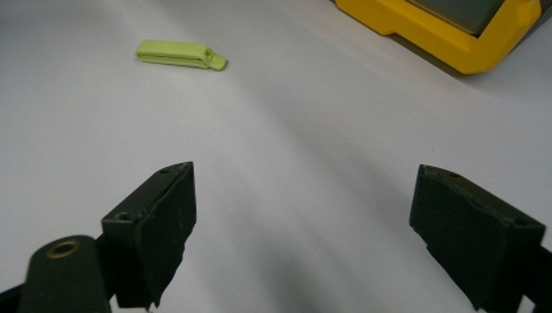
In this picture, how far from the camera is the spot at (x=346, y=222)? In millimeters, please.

145

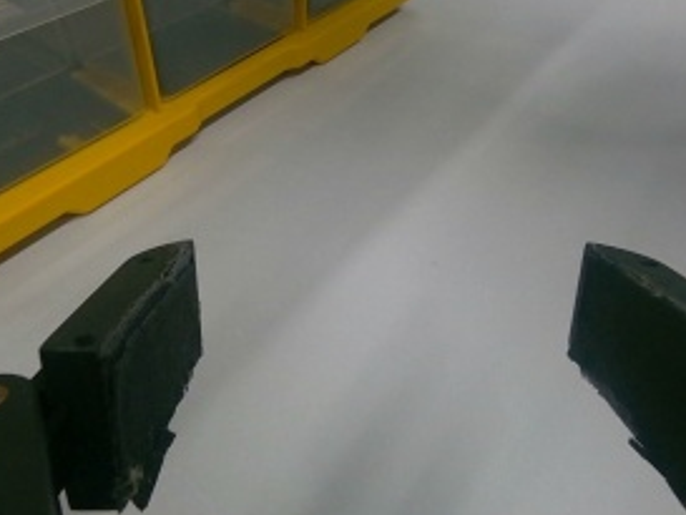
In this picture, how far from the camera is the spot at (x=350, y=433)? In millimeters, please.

206

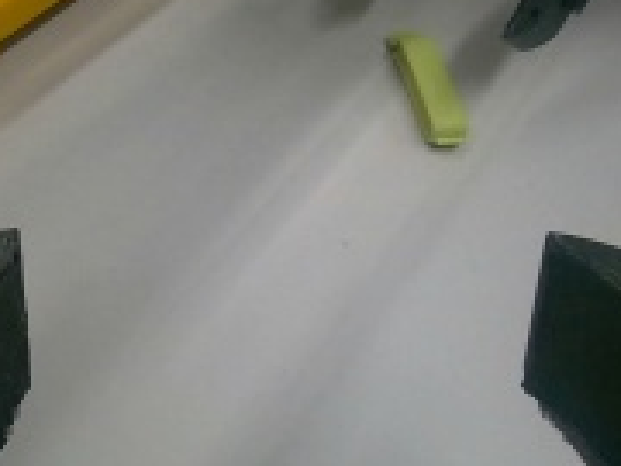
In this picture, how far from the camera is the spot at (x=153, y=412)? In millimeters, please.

202

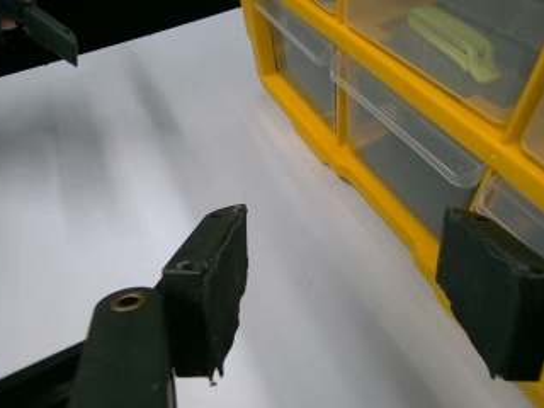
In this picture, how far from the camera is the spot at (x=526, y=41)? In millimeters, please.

120

